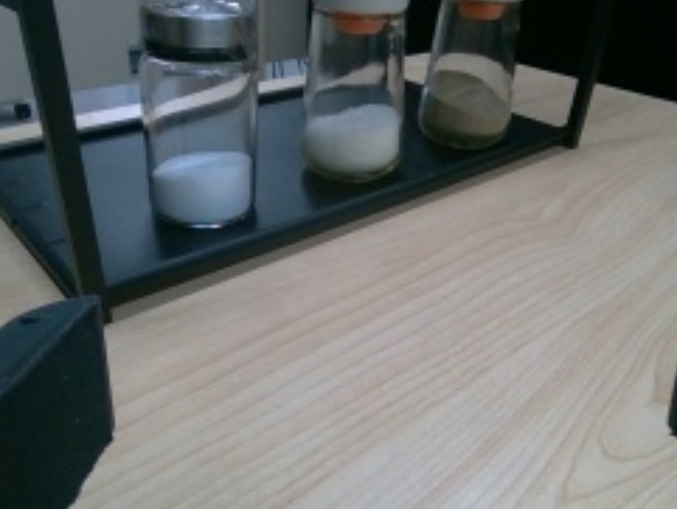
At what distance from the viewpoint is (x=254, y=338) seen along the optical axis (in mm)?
267

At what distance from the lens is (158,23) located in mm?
281

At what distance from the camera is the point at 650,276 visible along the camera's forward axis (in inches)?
13.15

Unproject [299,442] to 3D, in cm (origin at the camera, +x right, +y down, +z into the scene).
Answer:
(-1.4, 6.8, 21.7)

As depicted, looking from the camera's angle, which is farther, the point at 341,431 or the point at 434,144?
the point at 434,144

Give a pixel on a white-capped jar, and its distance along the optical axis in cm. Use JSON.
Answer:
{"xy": [478, 40], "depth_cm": 42.8}

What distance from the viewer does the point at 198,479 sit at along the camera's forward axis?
0.200 m

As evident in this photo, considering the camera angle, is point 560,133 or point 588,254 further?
point 560,133

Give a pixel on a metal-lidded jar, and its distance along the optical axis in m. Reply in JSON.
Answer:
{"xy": [195, 99], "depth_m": 0.299}

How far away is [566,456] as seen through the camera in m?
0.219

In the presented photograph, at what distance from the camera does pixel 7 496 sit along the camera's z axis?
0.064m

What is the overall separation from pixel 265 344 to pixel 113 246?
108 millimetres

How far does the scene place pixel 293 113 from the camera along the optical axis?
1.679 ft

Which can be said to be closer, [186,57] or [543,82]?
[186,57]

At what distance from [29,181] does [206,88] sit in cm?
15.0

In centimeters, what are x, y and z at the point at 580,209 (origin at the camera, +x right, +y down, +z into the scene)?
(15.8, -2.9, 40.6)

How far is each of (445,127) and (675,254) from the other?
18.1 centimetres

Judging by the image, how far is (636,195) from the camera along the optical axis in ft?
1.408
